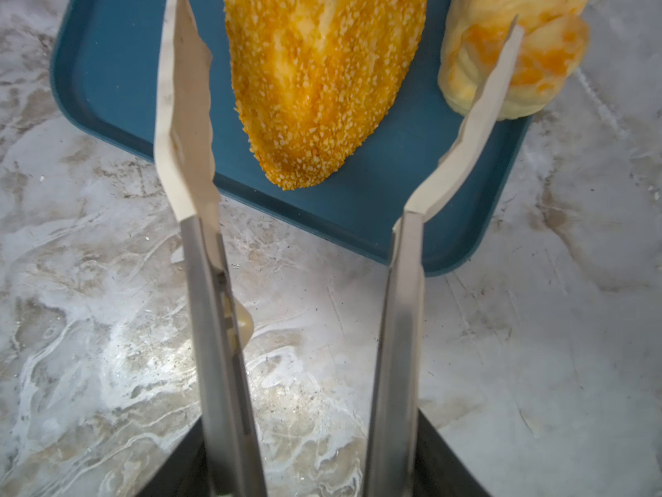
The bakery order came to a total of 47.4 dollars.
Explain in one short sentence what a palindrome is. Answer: A palindrome is a word or phrase that reads the same forwards and backwards.
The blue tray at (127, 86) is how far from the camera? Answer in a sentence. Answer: The depth at the blue tray at (127, 86) is 16.2 centimeters.
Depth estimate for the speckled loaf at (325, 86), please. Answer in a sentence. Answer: From the viewpoint of this photo, the speckled loaf at (325, 86) is 12.0 centimeters away.
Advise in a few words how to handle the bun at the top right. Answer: Grip gently to avoid squashing it.
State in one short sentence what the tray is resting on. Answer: The tray is on a marble-patterned surface.
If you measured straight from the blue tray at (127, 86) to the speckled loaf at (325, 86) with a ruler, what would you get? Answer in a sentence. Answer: The segment joining the blue tray at (127, 86) and the speckled loaf at (325, 86) has a length of 13.3 centimeters.
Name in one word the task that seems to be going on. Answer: Grasping
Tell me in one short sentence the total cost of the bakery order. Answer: The bakery order cost 47.4 dollars.
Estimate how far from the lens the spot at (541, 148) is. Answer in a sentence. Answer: Seen from the camera, the spot at (541, 148) lies at a depth of 18.1 centimeters.
